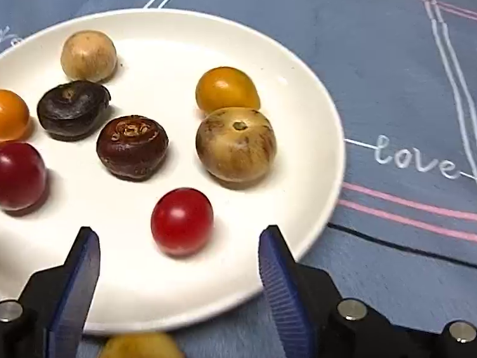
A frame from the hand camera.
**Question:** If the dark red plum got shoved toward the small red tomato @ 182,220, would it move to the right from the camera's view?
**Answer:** Yes.

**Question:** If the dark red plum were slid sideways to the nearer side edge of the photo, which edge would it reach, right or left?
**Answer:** Left.

